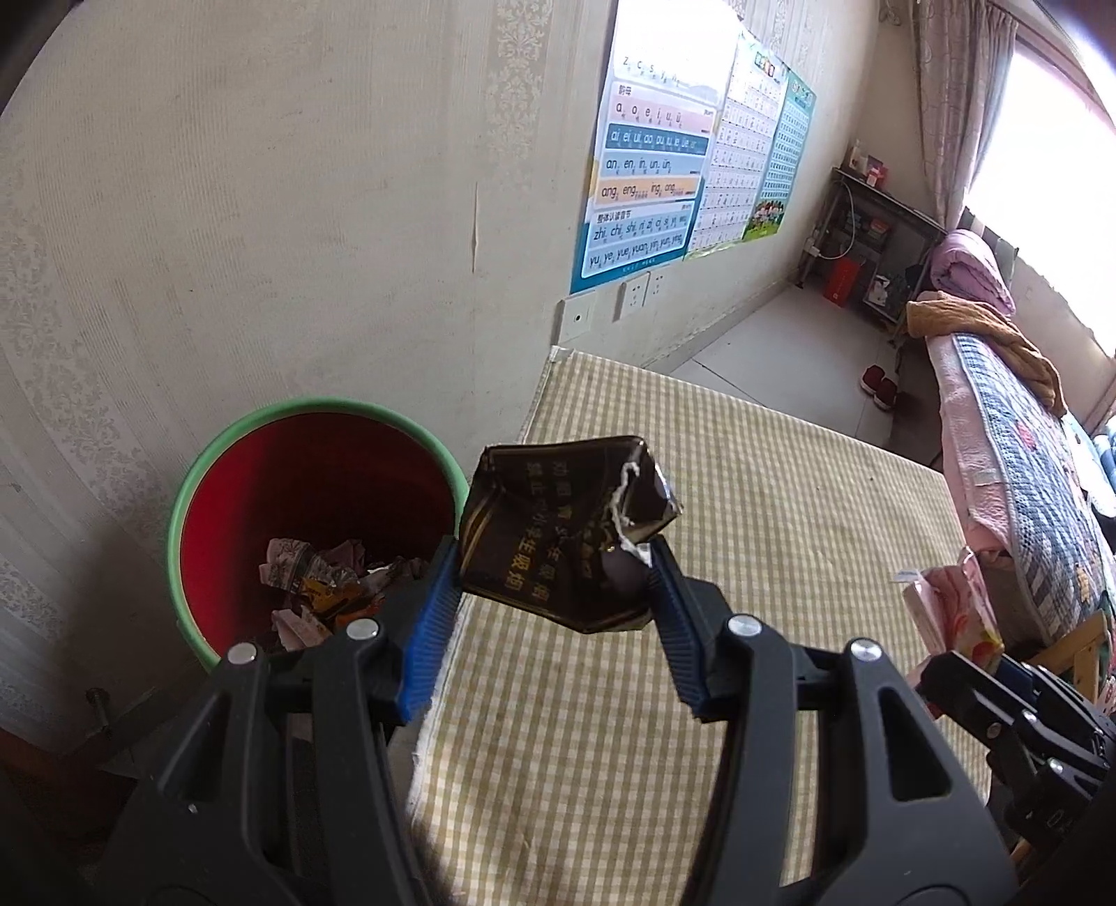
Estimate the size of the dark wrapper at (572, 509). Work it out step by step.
Physical span ≈ 4.7 cm
Endpoints: (542, 615), (592, 440)
Span in the image = √((592 − 542)² + (615 − 440)²) = 182 px
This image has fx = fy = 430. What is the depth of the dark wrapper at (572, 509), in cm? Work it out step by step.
Depth = focal length × physical span ÷ span in the image = 430 × 4.7 ÷ 182 = 11.1 cm
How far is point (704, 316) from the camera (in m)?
1.21
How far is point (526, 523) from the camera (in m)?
0.11
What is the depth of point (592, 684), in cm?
23.1
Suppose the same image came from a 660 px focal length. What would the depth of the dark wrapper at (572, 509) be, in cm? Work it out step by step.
Depth = focal length × physical span ÷ span in the image = 660 × 4.7 ÷ 182 = 17.0 cm
